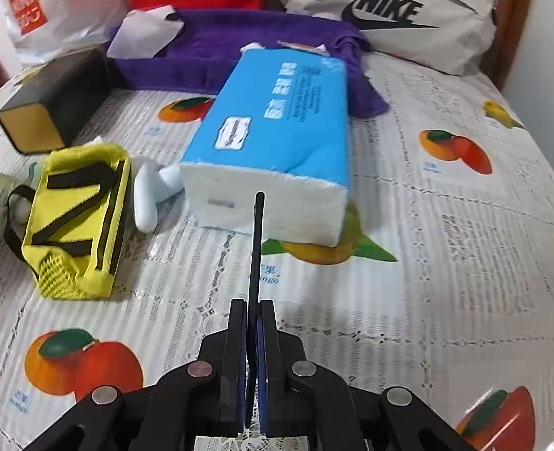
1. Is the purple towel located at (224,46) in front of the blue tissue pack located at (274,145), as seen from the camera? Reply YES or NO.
NO.
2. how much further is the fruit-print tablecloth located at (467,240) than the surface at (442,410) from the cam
Around 6.8 cm.
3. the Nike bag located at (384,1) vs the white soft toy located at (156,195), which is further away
The Nike bag.
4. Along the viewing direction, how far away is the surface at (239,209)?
Around 16.9 cm.
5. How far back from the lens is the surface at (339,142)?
Around 15.8 cm.
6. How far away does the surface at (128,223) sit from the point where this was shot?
Around 18.8 cm.
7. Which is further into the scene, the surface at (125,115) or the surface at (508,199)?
The surface at (125,115).
